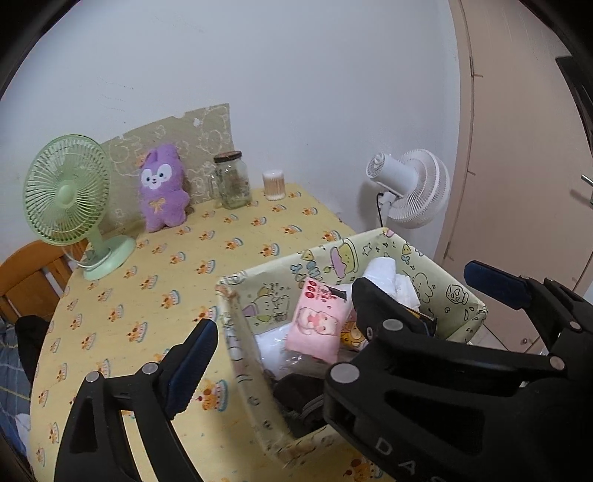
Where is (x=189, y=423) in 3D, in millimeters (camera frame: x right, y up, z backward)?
(-113, -169, -170)

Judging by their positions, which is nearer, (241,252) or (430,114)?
(241,252)

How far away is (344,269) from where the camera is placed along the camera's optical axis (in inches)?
9.71

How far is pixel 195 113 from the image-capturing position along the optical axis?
484 millimetres

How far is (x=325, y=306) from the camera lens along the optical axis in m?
0.192

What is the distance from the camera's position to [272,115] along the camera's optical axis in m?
0.571

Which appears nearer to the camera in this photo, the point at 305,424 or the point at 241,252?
the point at 305,424

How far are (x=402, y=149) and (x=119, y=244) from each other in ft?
3.398

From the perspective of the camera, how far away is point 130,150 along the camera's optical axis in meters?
0.455

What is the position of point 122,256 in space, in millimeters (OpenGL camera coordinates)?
(-415, 8, -422)

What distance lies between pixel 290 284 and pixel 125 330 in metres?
0.276

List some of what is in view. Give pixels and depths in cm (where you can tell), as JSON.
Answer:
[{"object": "cotton-swab tub", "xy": [274, 186], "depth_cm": 57.2}, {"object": "yellow cartoon-print fabric bin", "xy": [241, 356], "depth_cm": 13.8}, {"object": "pink tissue pack", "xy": [318, 326], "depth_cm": 17.1}, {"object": "green desk fan", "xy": [67, 192]}, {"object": "yellow tablecloth", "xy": [149, 297], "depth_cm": 32.4}, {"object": "wooden chair", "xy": [25, 271]}]

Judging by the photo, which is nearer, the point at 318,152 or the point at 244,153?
the point at 244,153

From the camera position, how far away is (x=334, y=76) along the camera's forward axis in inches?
21.70

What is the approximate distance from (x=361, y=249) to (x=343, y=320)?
3.59 inches

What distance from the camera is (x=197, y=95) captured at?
1.496 feet

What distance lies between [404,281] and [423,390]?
0.179 metres

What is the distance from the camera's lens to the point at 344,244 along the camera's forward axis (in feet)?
0.767
